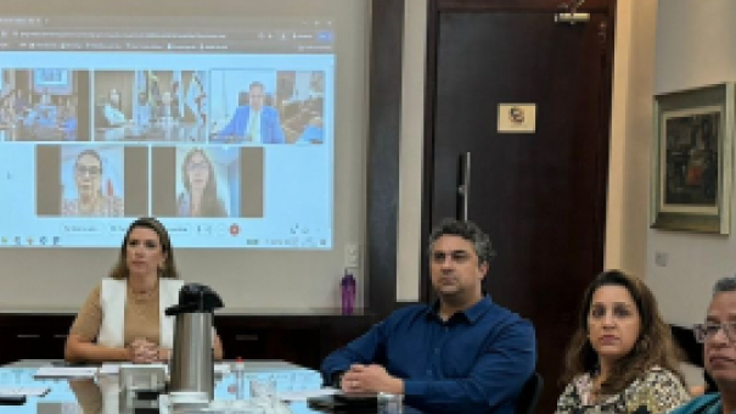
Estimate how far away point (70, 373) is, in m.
4.504
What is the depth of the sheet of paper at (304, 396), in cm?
400.4
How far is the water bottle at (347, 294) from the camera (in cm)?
676.2
